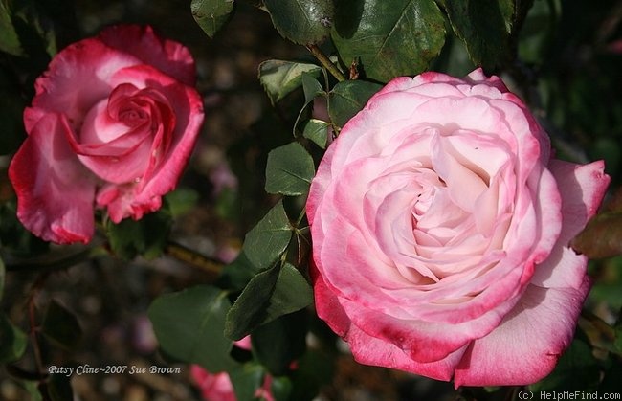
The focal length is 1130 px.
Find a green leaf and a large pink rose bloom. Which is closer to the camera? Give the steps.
Green leaf: at (193, 326), depth ≈ 53.6 cm
Large pink rose bloom: at (451, 233), depth ≈ 39.4 cm
Depths: 39.4 < 53.6
Answer: large pink rose bloom
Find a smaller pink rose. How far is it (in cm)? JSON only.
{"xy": [106, 132], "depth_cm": 47.8}
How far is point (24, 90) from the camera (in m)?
0.53
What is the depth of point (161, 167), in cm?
46.6
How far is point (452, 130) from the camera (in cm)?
39.7
